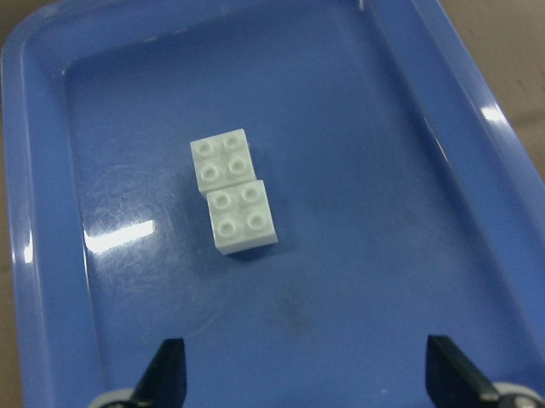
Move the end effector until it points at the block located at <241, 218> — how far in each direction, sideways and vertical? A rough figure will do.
Left by 29 mm, up by 44 mm

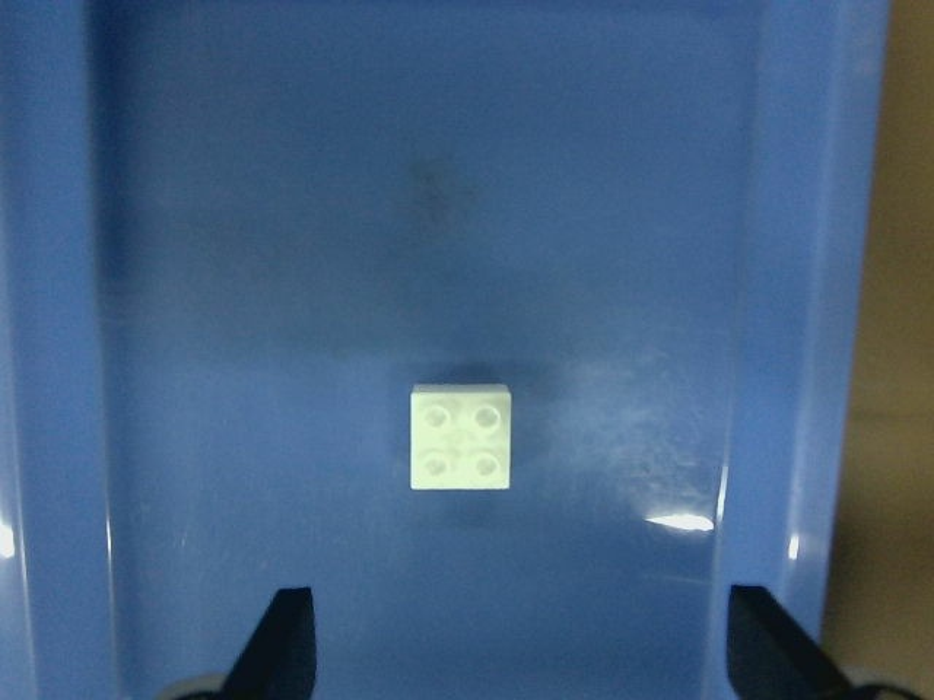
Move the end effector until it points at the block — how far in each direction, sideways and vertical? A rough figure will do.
Left by 16 mm, up by 25 mm

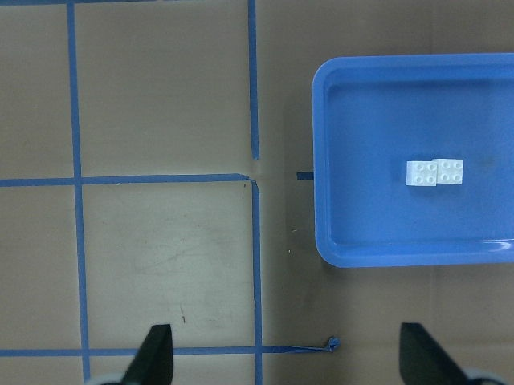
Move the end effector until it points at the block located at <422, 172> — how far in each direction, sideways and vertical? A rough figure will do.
Right by 195 mm, up by 48 mm

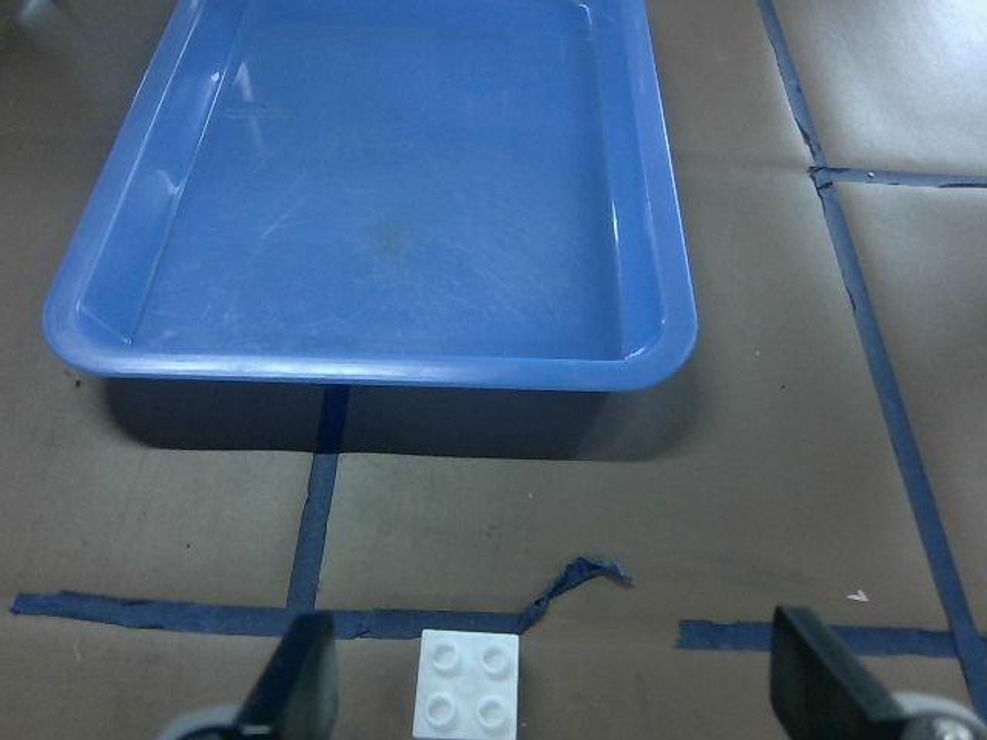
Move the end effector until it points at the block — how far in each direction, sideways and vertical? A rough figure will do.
Left by 21 mm, down by 45 mm

